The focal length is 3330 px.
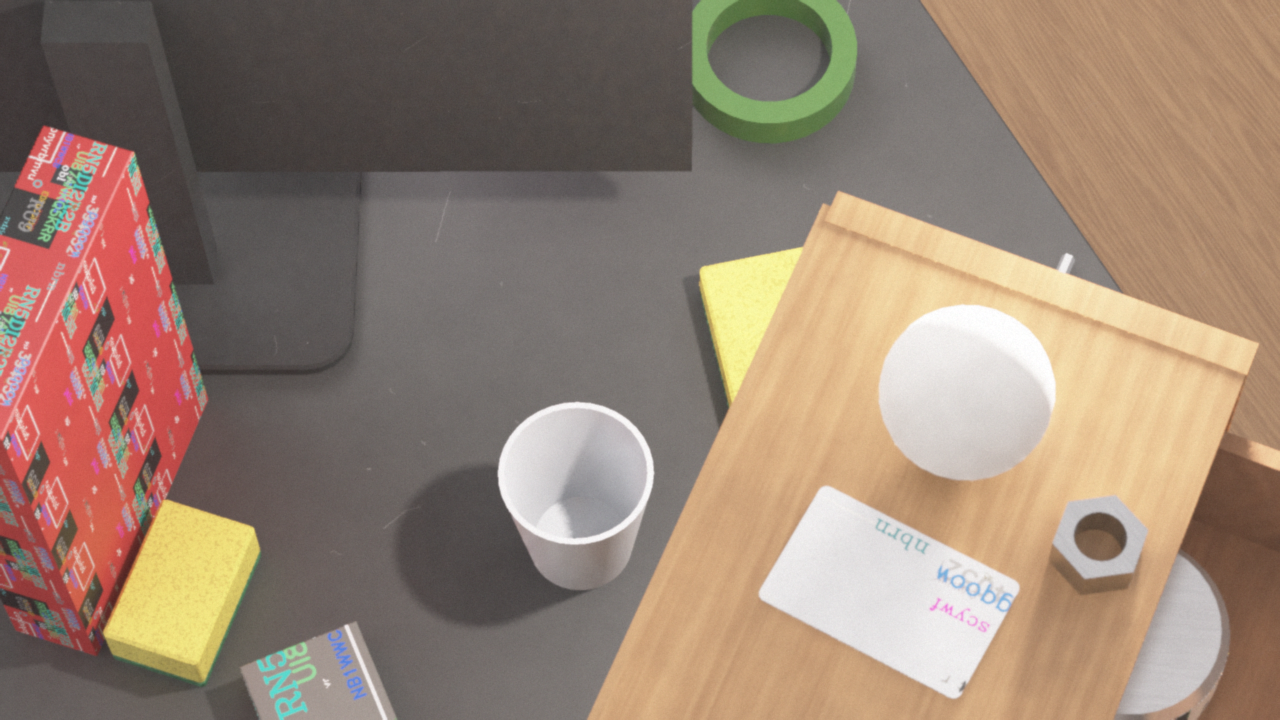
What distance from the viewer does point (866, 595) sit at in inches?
50.01

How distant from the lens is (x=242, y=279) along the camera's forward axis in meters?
1.957

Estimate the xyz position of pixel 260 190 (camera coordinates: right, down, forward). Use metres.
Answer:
(-0.226, -0.101, 1.983)

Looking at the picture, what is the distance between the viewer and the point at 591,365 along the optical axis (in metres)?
1.940

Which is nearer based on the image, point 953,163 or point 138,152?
point 138,152

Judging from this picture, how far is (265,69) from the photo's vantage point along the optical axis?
1788mm

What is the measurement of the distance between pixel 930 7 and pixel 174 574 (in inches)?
50.01

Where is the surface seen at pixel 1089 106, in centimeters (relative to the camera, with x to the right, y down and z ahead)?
(38.8, -21.9, 288.0)

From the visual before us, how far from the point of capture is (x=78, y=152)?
1.673 meters

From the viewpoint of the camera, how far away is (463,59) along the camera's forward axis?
5.832ft

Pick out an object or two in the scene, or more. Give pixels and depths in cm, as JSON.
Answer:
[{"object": "ball", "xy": [966, 392], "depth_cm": 123.8}, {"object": "card", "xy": [889, 592], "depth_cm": 127.1}]

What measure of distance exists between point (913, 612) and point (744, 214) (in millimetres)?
740

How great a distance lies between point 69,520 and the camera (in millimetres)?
1744

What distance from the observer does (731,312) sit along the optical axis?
192.3 cm

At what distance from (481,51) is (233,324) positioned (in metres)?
0.272

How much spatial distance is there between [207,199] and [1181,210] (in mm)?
1115

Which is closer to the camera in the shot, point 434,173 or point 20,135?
point 20,135
